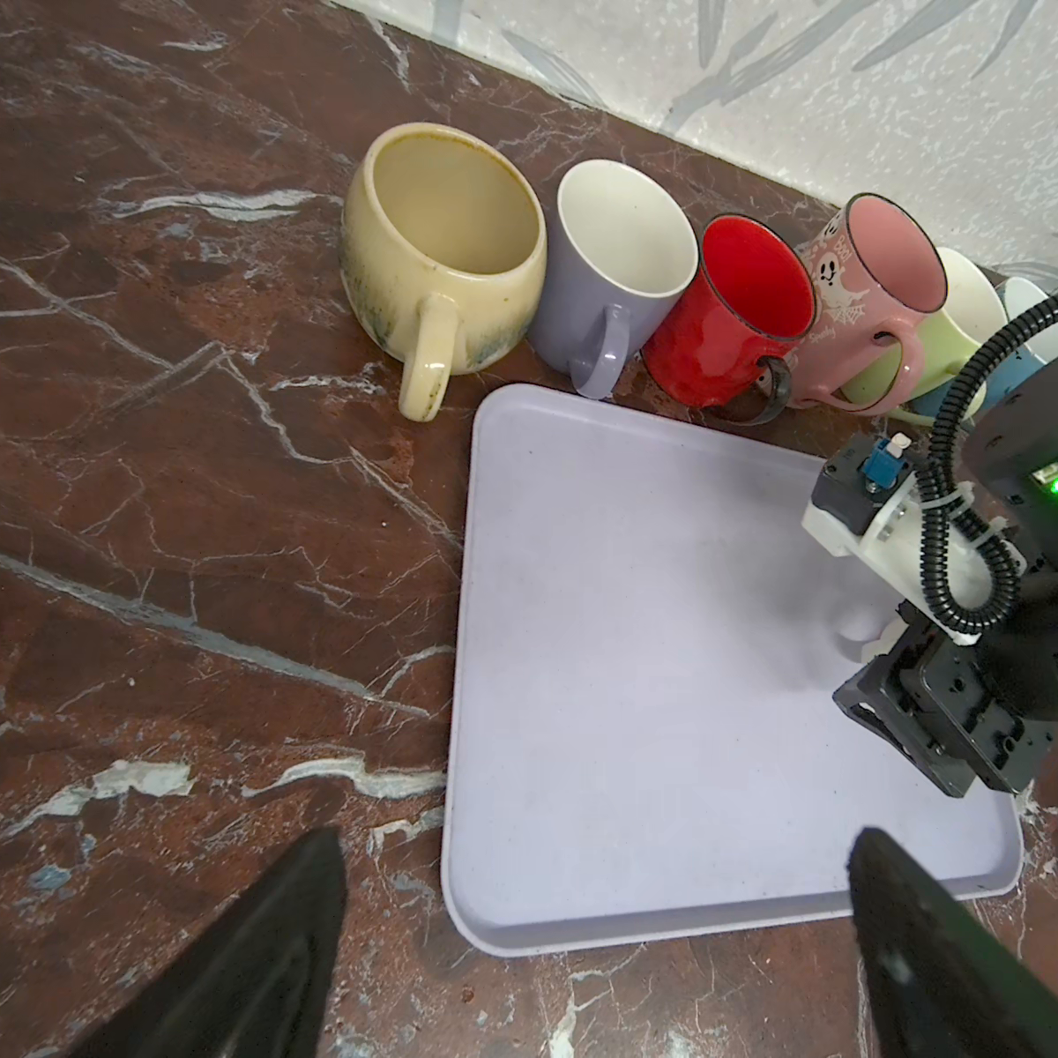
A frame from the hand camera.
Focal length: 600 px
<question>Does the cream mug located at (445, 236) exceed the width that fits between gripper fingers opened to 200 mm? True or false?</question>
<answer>false</answer>
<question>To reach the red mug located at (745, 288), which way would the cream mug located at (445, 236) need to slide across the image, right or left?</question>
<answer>right</answer>
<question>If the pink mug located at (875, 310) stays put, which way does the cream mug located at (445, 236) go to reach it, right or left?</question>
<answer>right</answer>
